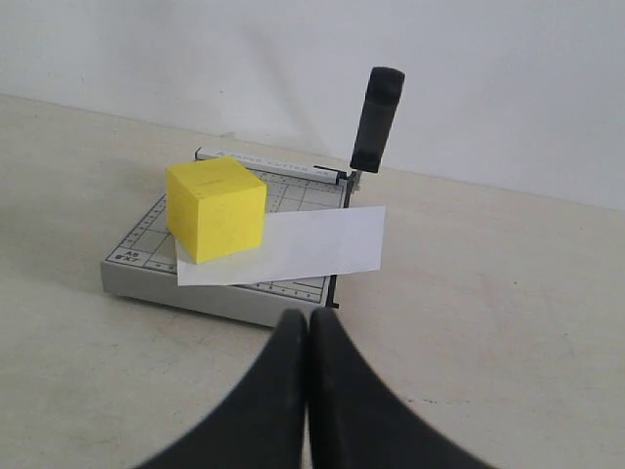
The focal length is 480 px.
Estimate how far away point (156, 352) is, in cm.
35.3
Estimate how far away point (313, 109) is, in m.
0.662
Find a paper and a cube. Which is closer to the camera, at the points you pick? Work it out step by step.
Paper: at (315, 243), depth ≈ 42.8 cm
Cube: at (216, 197), depth ≈ 36.2 cm
Compare the depths: 36.2 < 42.8
Answer: cube
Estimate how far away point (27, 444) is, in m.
0.283
